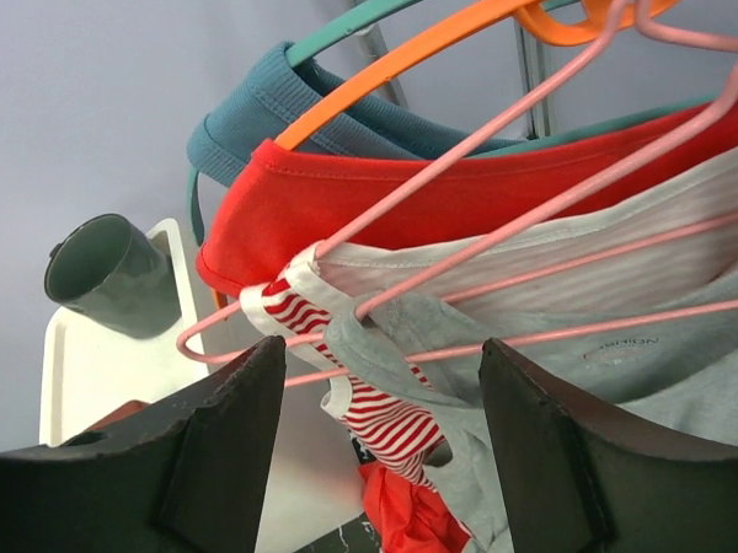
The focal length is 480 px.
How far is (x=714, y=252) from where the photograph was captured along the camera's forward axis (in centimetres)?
22.8

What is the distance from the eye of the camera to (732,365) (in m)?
0.216

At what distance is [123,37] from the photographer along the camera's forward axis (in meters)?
0.438

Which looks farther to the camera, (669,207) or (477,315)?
(477,315)

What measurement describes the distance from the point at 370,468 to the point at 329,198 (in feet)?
1.432

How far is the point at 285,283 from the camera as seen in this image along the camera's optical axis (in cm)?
19.7

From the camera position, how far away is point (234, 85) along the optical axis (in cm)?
51.0

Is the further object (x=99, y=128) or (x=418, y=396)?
(x=99, y=128)

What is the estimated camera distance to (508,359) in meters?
0.120

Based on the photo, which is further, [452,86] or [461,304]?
[452,86]

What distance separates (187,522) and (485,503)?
1.125ft

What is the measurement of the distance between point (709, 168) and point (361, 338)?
0.157m

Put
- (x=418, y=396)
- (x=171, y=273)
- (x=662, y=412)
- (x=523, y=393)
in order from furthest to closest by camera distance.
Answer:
(x=171, y=273), (x=662, y=412), (x=418, y=396), (x=523, y=393)

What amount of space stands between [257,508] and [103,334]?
44.6 cm

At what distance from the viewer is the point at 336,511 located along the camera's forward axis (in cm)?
50.6

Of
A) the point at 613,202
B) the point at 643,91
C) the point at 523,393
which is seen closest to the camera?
the point at 523,393

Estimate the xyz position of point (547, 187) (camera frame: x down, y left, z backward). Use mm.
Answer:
(-37, -74, -197)

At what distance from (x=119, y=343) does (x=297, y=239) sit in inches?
14.26

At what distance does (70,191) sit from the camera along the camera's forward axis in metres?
0.506

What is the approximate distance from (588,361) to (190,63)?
448 millimetres

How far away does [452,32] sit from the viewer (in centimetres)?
14.3

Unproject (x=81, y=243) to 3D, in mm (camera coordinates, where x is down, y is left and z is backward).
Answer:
(-30, 262, -444)

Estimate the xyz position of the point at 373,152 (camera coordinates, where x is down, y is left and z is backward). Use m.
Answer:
(-0.051, -0.002, -0.200)
